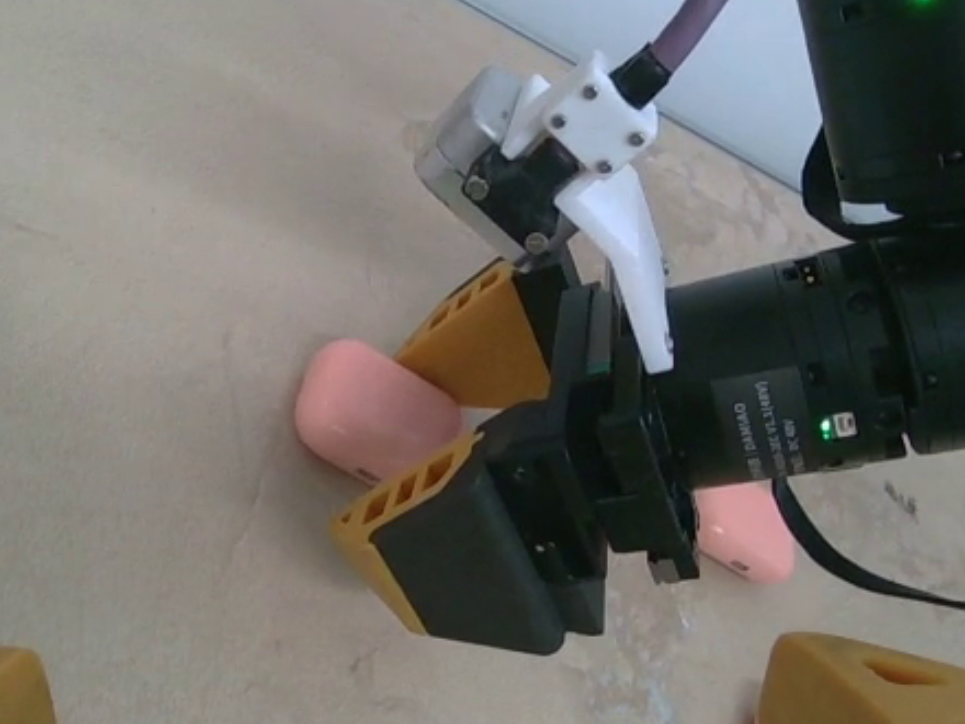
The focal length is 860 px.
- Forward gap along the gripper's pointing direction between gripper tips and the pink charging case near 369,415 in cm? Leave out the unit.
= 17.2
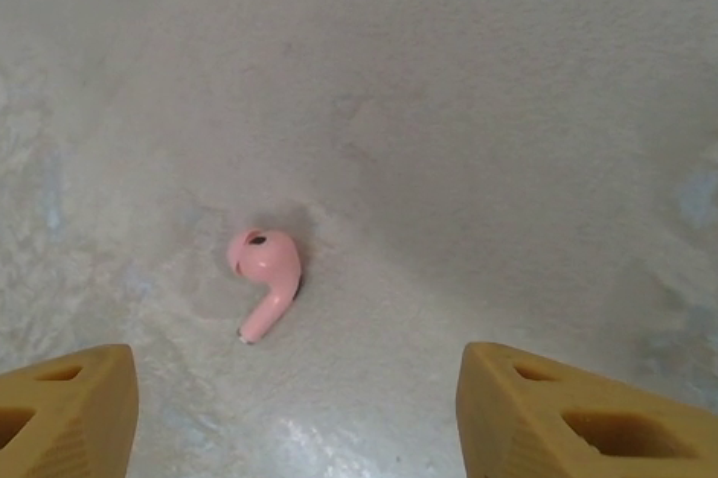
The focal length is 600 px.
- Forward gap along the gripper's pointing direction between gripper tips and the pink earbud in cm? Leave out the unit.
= 6.0
